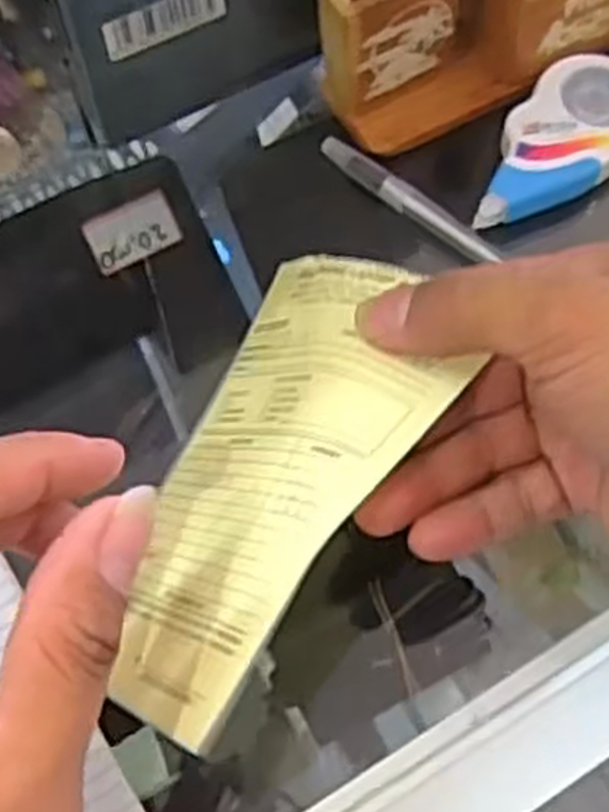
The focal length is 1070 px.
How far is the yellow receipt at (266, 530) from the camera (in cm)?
30.8
